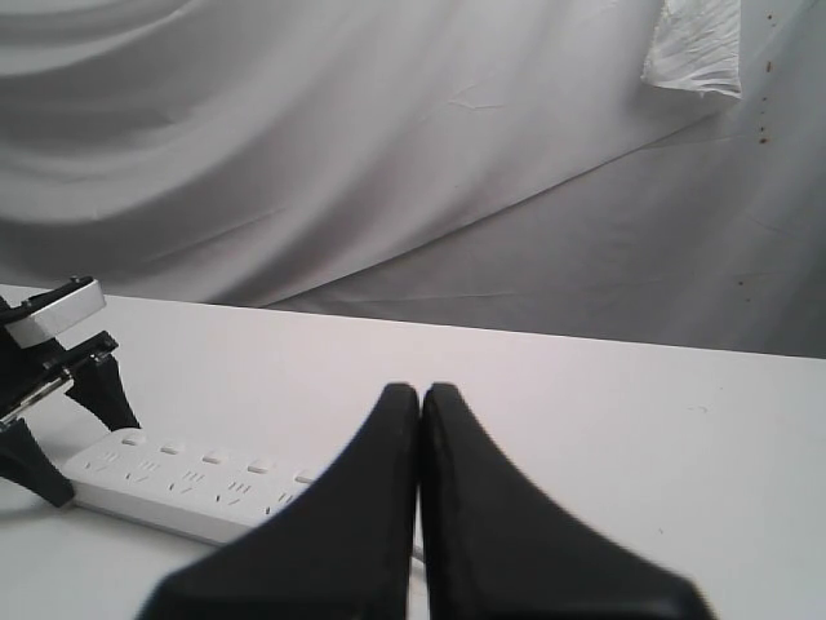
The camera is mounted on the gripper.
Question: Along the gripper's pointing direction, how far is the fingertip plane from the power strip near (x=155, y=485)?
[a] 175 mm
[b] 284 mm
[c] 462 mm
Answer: b

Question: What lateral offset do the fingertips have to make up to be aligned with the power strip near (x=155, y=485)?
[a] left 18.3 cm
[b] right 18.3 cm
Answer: a

